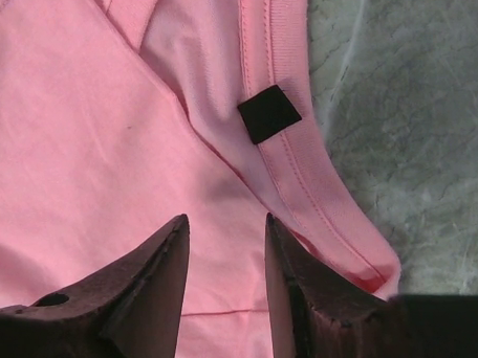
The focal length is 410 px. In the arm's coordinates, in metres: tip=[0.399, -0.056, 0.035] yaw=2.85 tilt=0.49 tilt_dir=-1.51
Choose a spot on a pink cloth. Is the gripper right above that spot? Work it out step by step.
Pink cloth: pixel (79, 64)
Where the gripper would land: (233, 207)
Offset right in the image ~ -0.058 m
Offset up in the image ~ 0.053 m
Image right, in the arm's axes = (cos(yaw), sin(yaw)) = (cos(2.85), sin(2.85)) = (-0.958, 0.287)
Image up, in the arm's axes = (-sin(yaw), cos(yaw)) = (-0.287, -0.958)
Move = offset right * image right + offset up * image up = -0.058 * (-0.958, 0.287) + 0.053 * (-0.287, -0.958) = (0.040, -0.067) m
Target = tip + move = (0.399, -0.056) + (0.040, -0.067) = (0.439, -0.123) m
Distance to move = sqrt(0.040**2 + (-0.067)**2) = 0.078 m
Lined up (within 0.02 m)? 0.078 >= 0.02, so no
